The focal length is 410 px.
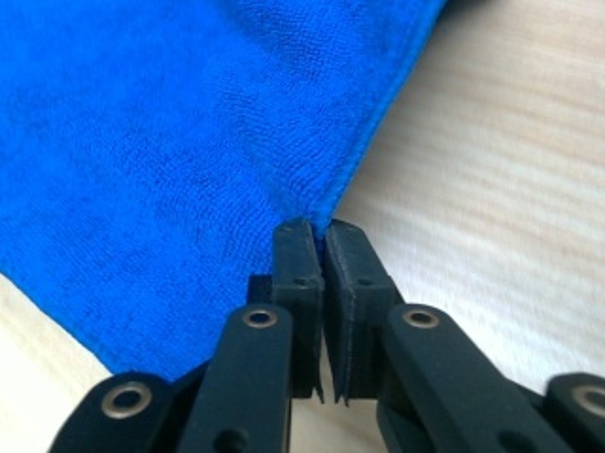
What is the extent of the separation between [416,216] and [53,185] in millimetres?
139

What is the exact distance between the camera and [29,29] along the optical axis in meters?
0.197

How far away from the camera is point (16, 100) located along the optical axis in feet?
0.592

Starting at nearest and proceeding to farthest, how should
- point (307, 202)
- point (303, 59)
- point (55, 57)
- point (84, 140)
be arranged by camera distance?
point (307, 202)
point (303, 59)
point (84, 140)
point (55, 57)

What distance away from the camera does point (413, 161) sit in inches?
5.45

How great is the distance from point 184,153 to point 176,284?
52 mm

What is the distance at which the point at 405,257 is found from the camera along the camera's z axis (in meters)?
0.126

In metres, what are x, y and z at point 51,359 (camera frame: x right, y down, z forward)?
(-0.084, 0.045, 0.133)

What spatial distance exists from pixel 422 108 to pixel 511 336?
0.261 ft

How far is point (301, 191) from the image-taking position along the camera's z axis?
4.49 inches

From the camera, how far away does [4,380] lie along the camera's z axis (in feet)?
0.437

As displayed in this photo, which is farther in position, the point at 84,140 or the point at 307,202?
the point at 84,140

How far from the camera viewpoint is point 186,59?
168 mm

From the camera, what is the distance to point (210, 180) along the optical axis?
0.446ft

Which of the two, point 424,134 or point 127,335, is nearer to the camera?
point 127,335

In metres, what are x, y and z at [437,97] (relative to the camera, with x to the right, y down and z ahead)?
(0.047, -0.045, 0.147)

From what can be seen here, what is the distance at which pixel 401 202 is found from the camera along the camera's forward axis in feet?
0.438

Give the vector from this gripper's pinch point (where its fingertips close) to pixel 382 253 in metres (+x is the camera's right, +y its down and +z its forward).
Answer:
(0.022, 0.002, 0.015)

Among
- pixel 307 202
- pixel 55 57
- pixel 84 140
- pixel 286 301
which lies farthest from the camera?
pixel 55 57

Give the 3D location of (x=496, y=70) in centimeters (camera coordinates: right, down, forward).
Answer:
(6.7, -5.4, 14.6)

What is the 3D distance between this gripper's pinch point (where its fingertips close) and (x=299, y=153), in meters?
0.029

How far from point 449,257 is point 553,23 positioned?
9.7 centimetres

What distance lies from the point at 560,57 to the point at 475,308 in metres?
0.094

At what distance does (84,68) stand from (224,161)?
0.097 m

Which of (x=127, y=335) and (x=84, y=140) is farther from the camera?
(x=84, y=140)

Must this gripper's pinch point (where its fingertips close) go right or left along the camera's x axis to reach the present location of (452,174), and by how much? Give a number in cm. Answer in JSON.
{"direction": "right", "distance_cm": 4.6}

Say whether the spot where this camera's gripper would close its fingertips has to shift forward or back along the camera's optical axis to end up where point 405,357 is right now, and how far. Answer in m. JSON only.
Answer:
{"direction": "back", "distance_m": 0.051}
